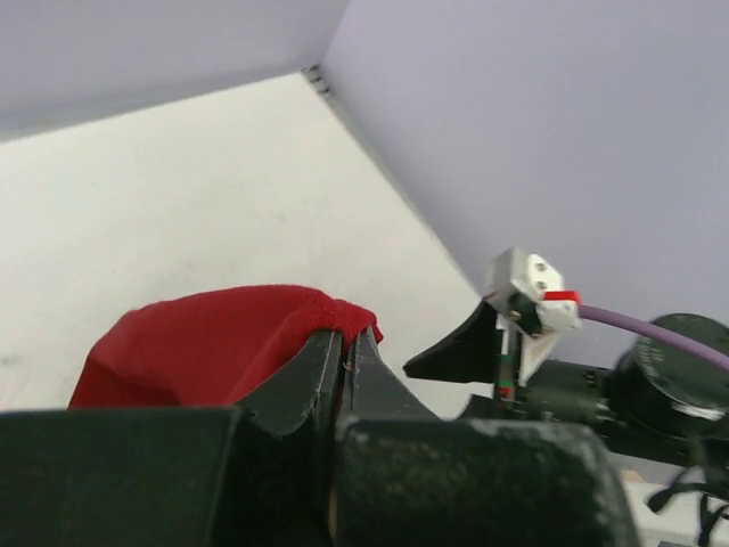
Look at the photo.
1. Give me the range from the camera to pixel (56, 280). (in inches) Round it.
20
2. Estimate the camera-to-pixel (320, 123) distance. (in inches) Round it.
32
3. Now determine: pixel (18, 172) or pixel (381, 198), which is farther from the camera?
pixel (381, 198)
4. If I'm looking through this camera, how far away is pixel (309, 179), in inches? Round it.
30
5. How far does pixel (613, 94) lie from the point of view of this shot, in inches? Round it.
23
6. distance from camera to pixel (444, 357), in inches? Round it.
15
